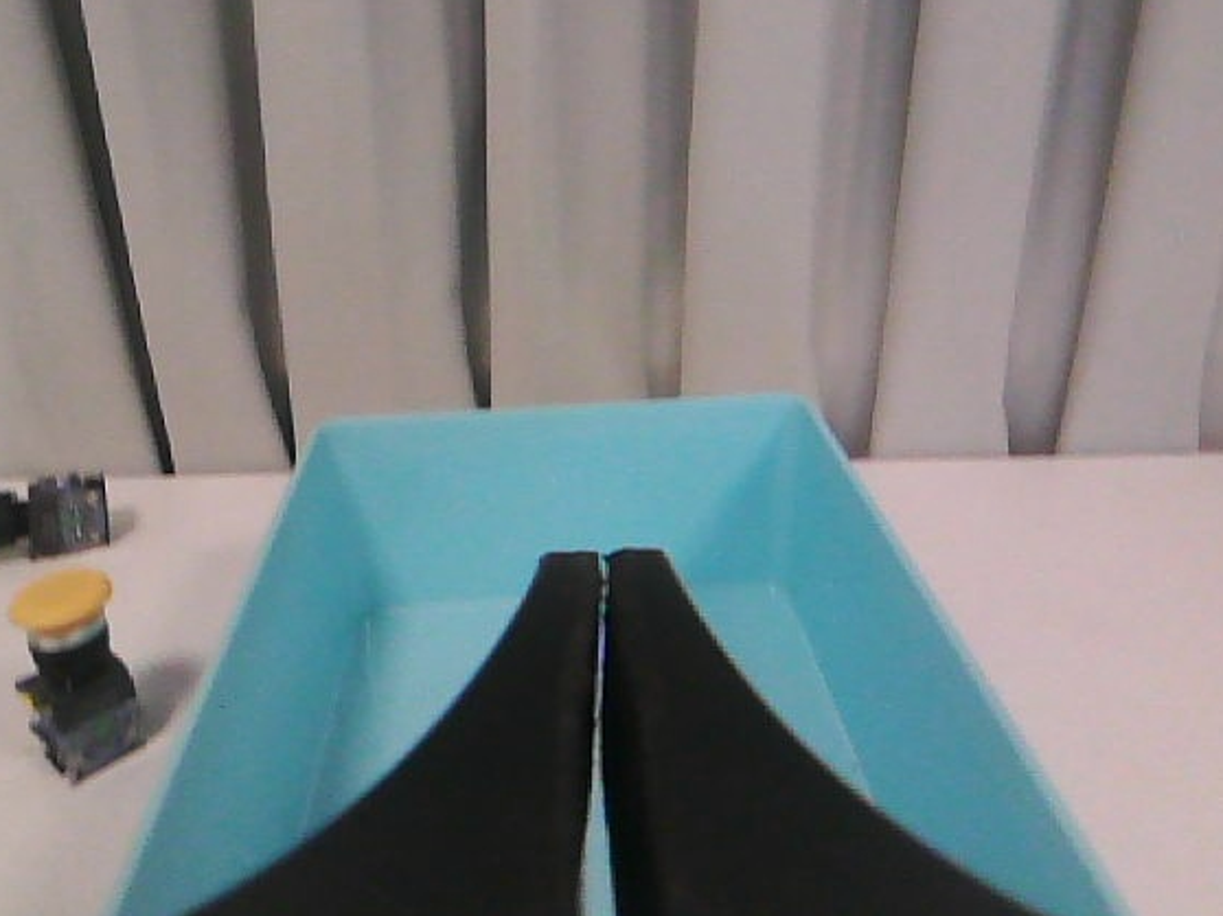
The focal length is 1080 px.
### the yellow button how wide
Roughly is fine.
Around 3 centimetres.

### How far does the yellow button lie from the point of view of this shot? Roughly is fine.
Around 43 centimetres.

